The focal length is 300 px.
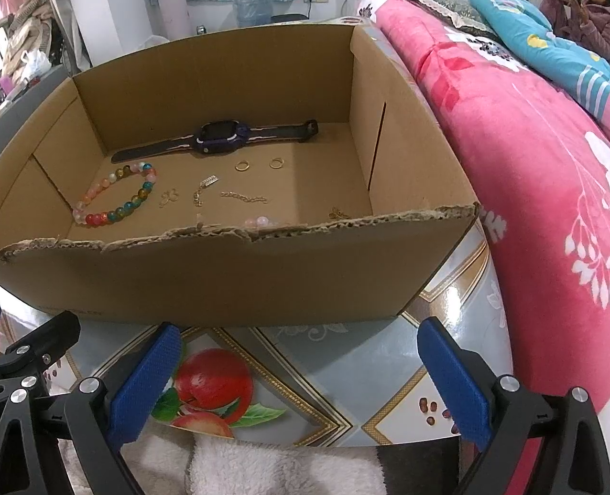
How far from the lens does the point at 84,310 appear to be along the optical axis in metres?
0.157

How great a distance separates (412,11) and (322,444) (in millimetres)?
829

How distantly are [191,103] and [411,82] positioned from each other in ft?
1.037

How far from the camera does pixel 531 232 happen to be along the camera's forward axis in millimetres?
213

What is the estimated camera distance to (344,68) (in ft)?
0.791

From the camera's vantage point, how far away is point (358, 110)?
0.803ft

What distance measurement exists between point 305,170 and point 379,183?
3.00 inches

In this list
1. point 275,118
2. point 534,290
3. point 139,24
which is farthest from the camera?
point 139,24

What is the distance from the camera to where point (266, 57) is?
22.8 cm

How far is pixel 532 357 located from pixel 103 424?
0.285 m

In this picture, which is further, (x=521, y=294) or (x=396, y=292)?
(x=521, y=294)

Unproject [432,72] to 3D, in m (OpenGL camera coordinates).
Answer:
(0.208, 0.281, -0.383)

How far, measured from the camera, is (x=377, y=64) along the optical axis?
0.559ft

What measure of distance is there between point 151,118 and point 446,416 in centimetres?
37.4

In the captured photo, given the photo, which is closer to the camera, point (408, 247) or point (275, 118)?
point (408, 247)

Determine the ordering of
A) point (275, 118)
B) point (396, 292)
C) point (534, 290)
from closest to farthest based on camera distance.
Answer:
point (396, 292), point (534, 290), point (275, 118)

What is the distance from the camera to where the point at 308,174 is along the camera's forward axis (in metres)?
0.255

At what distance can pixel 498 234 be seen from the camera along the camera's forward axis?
0.255m

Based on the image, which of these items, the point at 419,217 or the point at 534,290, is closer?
the point at 419,217

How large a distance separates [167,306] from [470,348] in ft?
0.639

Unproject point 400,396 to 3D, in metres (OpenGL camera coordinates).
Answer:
(0.060, -0.092, -0.158)

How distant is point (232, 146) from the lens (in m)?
0.268

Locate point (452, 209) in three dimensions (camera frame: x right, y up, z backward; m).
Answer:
(0.050, 0.013, -0.090)
